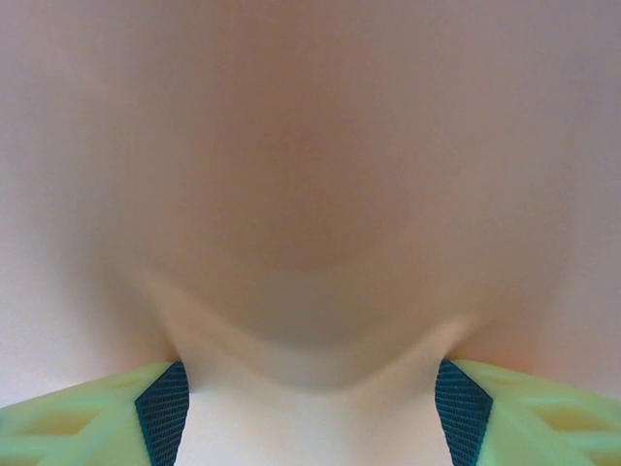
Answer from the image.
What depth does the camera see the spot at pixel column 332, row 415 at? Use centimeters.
10.0

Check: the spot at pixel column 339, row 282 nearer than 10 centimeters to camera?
yep

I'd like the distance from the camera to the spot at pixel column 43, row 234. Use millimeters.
71

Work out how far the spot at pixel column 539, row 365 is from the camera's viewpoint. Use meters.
0.089

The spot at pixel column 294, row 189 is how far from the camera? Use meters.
0.065

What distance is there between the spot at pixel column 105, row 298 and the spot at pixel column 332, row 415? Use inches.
2.5

